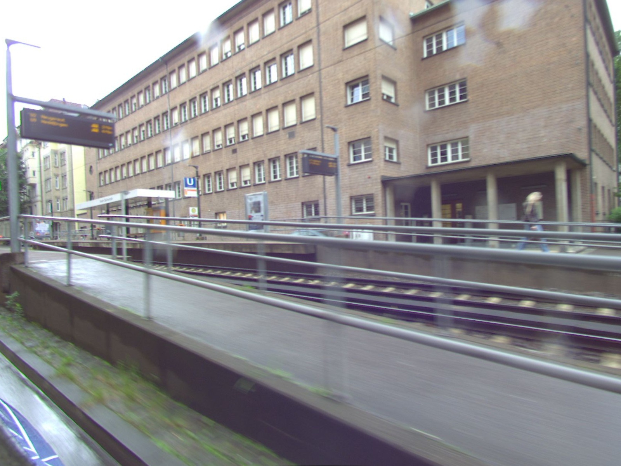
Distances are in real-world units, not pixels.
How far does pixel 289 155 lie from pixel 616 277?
2084 cm

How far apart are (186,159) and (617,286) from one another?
3396 centimetres

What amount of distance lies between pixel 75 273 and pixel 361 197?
682 inches

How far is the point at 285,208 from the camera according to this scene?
1041 inches

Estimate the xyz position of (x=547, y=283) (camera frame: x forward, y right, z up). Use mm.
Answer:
(8553, 5364, -1103)

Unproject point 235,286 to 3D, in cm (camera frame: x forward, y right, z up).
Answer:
(1078, -207, -144)

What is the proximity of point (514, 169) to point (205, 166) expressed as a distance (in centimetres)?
2400

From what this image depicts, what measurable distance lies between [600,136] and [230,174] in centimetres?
2540

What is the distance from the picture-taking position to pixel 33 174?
69.8 m

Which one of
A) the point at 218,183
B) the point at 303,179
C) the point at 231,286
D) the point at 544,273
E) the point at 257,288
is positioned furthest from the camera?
the point at 218,183

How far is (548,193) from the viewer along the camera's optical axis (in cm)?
1958

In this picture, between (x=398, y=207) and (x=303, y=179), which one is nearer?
(x=398, y=207)

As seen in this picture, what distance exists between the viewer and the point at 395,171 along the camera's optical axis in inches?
880

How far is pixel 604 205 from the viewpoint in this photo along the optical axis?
23313 millimetres

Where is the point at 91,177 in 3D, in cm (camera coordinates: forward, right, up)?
(5139, -2843, 699)

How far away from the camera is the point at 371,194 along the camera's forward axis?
21623 millimetres

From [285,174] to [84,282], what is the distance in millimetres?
21342

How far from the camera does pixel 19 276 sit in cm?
674

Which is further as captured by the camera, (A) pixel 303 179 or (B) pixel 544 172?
(A) pixel 303 179

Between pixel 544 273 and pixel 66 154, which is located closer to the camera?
pixel 544 273

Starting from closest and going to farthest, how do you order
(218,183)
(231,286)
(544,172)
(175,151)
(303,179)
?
1. (231,286)
2. (544,172)
3. (303,179)
4. (218,183)
5. (175,151)

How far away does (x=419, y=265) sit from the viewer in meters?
10.7

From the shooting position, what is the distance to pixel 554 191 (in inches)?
763
